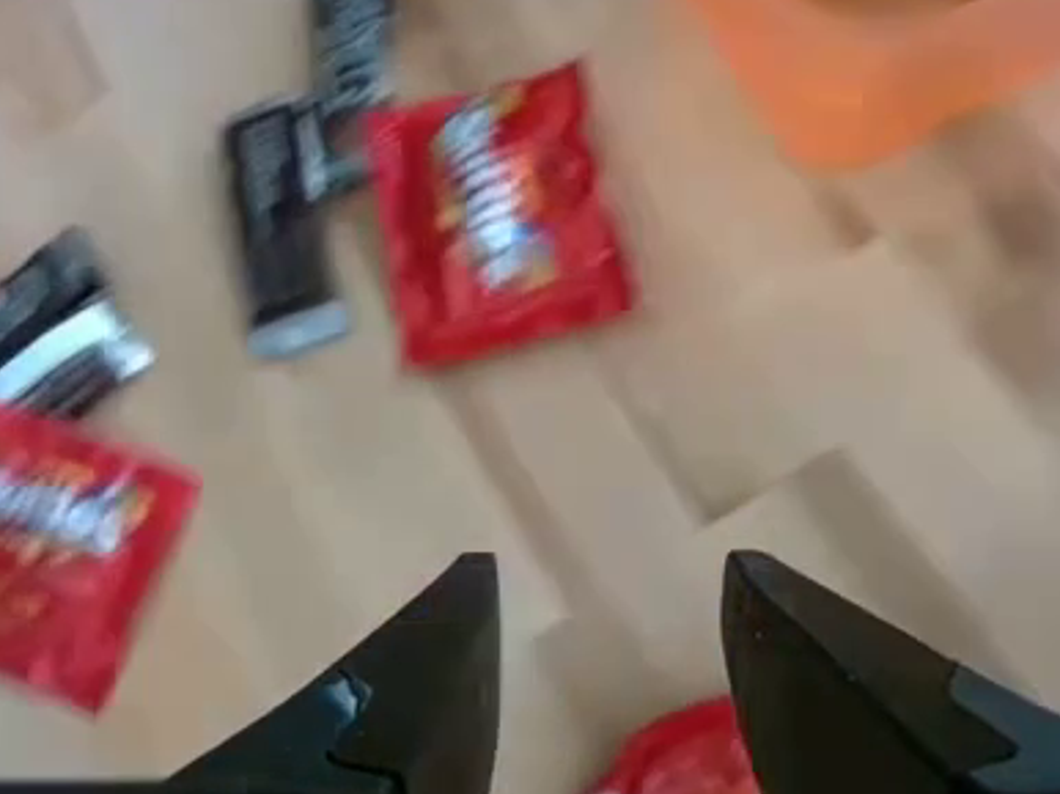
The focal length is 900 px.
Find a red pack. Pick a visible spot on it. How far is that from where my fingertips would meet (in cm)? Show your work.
Where the fingertips would meet: pixel (638, 599), depth ~ 10.9 cm
Red pack: pixel (509, 270), depth ~ 25.6 cm
Ahead = object depth - fingertip depth = 25.6 - 10.9 = 14.7 cm
Right of the fingertips ~ -2.2 cm
Down from the fingertips ~ -6.9 cm
Distance = sqrt(ahead**2 + right**2 + down**2) = sqrt(14.7**2 + (-2.2)**2 + (-6.9)**2) = 16.4 cm
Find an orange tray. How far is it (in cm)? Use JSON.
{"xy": [869, 53], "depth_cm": 19.7}
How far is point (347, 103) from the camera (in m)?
0.28
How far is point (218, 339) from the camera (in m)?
0.28
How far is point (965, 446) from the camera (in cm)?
23.5
